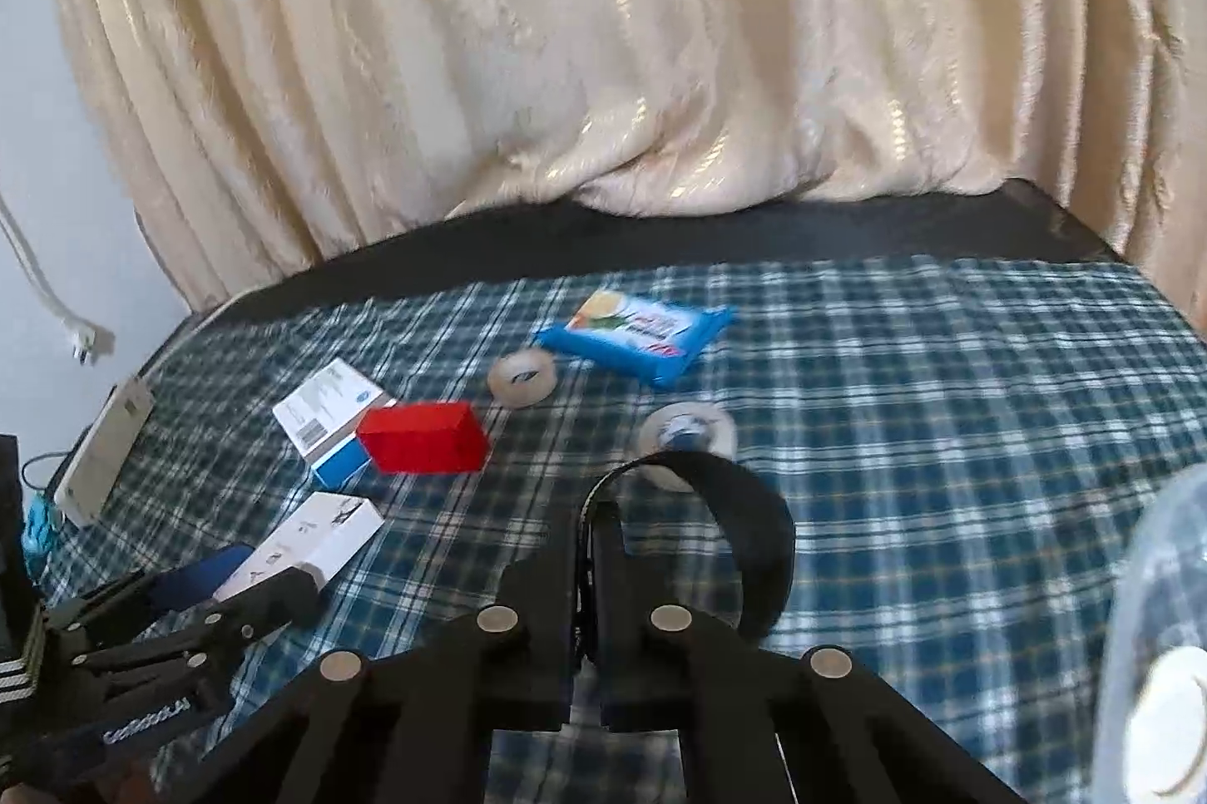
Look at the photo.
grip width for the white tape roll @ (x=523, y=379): 0.038 metres.
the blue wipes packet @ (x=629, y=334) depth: 0.273 metres.
